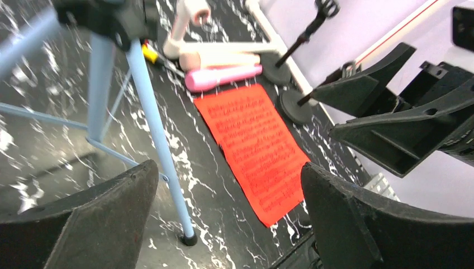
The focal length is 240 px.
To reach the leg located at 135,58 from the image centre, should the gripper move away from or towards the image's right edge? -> away from
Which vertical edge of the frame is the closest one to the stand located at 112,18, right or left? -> left
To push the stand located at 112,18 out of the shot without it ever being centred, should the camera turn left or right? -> right
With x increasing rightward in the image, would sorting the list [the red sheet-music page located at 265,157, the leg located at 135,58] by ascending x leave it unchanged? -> no
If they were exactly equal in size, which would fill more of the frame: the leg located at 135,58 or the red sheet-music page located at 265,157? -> the leg
